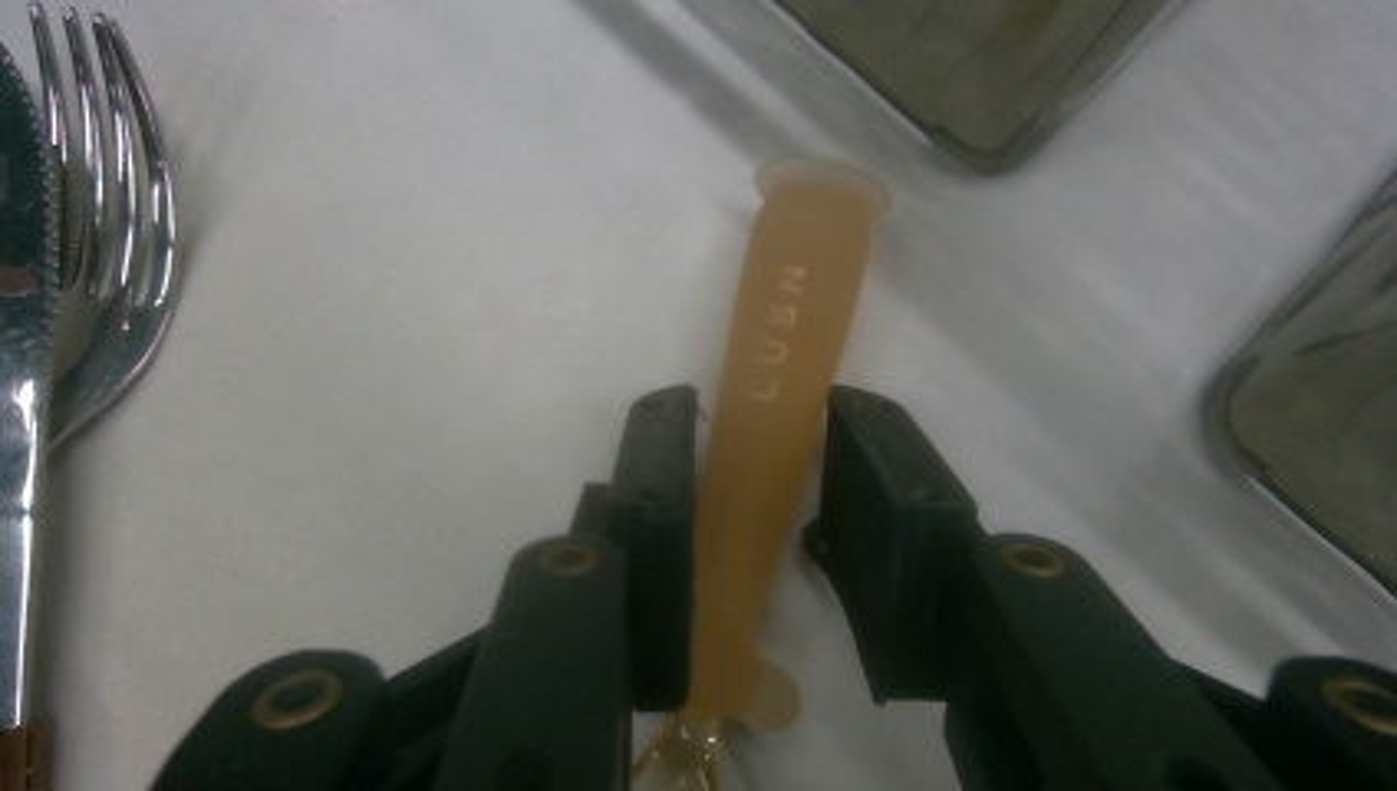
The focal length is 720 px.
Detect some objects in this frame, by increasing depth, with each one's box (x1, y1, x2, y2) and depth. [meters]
clear plastic container: [1209, 175, 1397, 593]; 0.103 m
clear plastic container: [774, 0, 1180, 171]; 0.112 m
silver metal fork: [30, 0, 178, 452]; 0.118 m

